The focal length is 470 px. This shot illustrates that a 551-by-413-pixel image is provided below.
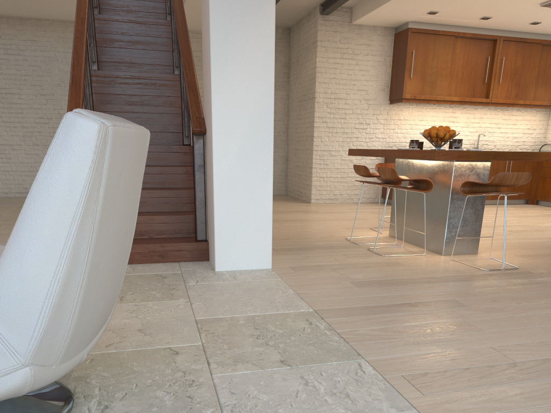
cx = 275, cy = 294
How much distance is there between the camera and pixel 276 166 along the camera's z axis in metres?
9.34

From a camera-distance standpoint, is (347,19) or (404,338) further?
(347,19)

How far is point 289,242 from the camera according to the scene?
4.77 metres

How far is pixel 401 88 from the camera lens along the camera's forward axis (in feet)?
24.7

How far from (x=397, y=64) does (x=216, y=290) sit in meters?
6.27

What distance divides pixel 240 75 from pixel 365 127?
523 cm

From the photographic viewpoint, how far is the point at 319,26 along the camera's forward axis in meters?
7.32

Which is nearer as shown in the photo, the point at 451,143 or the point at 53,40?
the point at 451,143

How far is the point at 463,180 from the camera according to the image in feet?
13.4

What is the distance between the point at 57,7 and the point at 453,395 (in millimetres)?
8026

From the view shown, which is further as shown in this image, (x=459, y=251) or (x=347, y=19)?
(x=347, y=19)

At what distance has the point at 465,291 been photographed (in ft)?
10.5

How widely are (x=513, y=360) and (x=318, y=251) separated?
2394 millimetres

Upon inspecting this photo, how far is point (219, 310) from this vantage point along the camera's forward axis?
108 inches

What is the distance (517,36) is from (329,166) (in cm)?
373

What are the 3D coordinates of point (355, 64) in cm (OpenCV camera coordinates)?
(131, -373, 763)

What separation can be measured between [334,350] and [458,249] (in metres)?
2.59

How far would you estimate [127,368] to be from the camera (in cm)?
201

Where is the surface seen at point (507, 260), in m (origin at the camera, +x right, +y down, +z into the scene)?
(2.05, -0.30, 4.15)

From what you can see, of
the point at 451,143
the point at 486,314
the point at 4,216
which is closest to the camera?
the point at 486,314

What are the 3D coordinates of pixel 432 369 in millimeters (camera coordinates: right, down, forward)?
(687, 331, 2047)

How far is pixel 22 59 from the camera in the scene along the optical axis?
7.74 metres

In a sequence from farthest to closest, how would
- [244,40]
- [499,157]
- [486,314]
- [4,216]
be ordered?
[4,216] → [499,157] → [244,40] → [486,314]
